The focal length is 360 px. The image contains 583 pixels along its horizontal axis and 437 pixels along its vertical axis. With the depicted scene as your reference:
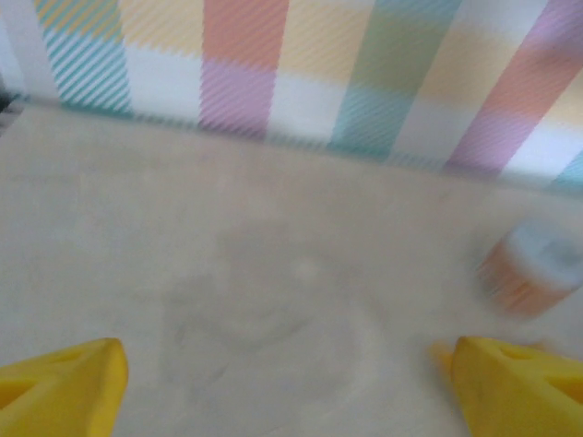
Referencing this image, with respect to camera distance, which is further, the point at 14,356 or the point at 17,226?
the point at 17,226

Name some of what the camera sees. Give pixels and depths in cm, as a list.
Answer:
- cup (535, 270): 31.2 cm

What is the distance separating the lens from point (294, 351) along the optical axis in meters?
0.28

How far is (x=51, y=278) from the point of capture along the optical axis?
283 millimetres

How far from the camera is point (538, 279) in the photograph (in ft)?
1.02

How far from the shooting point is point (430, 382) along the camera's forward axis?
289 millimetres

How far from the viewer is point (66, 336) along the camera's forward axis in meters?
0.26

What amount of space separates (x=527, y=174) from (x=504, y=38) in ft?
0.74

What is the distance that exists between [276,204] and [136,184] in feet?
0.48

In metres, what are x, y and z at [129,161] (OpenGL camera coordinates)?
(-0.176, 0.062, -0.390)

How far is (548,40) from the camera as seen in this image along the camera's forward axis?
407 millimetres

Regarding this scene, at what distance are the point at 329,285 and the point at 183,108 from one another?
29.8cm

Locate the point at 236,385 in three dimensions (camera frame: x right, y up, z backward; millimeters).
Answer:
(-39, -120, -258)

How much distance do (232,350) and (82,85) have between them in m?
0.38

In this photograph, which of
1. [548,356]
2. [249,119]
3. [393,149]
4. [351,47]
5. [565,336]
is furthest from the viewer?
[393,149]

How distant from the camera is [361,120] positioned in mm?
479

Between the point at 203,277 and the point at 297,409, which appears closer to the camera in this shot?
the point at 297,409

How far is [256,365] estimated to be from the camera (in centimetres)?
27.1
